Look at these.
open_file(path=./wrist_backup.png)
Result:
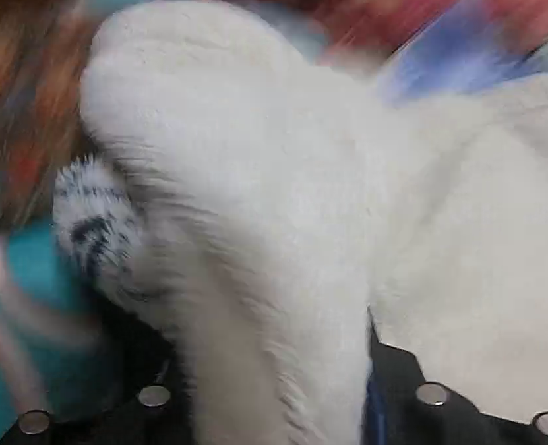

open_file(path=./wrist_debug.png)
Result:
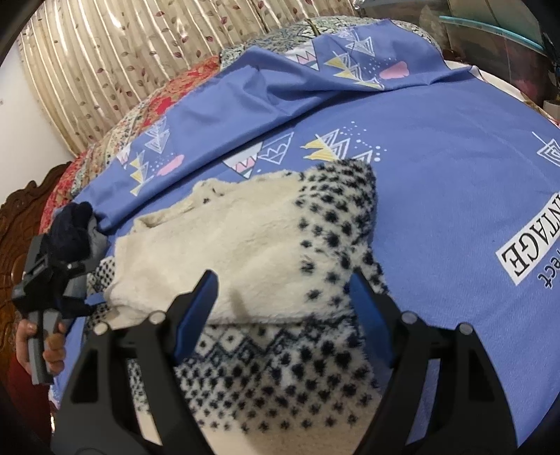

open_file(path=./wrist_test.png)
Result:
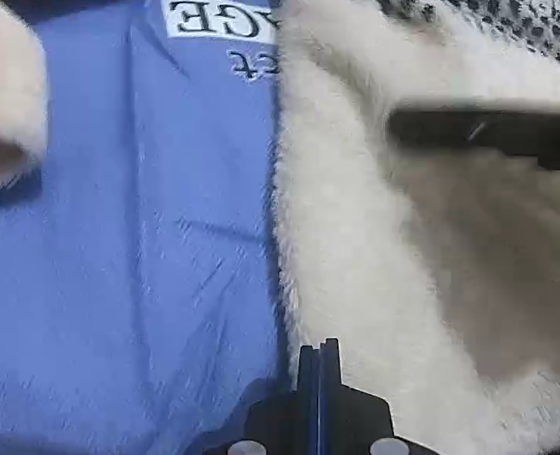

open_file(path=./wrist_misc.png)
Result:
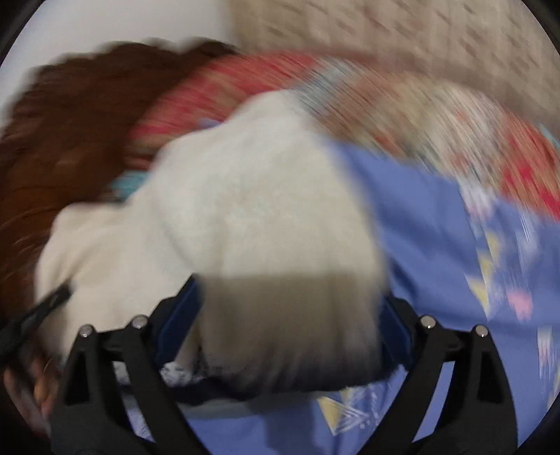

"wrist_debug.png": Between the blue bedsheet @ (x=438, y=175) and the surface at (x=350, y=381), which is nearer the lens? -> the surface at (x=350, y=381)
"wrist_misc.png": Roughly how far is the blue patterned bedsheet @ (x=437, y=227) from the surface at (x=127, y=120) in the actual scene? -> Approximately 90 centimeters.
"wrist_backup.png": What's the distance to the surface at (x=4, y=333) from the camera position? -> Roughly 17 centimeters.
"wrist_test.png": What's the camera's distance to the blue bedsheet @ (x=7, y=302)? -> It's roughly 14 centimeters from the lens.
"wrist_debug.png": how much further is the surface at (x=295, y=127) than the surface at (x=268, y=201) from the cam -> 20 centimeters more distance.
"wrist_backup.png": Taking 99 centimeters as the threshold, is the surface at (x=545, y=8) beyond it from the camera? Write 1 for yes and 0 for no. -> 0
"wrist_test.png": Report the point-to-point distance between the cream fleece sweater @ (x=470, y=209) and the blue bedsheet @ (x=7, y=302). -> The distance is about 18 centimeters.
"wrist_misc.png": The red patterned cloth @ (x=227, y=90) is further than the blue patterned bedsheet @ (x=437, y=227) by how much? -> Around 14 centimeters deeper.
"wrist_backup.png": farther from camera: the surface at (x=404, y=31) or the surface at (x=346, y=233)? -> The surface at (x=404, y=31).
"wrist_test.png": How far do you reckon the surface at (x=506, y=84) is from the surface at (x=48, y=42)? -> Estimated: 24 centimeters.
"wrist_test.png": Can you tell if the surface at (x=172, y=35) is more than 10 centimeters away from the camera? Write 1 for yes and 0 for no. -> 1
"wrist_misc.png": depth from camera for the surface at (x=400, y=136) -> About 31 centimeters from the camera.
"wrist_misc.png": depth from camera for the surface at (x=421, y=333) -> Its depth is about 7 centimeters.
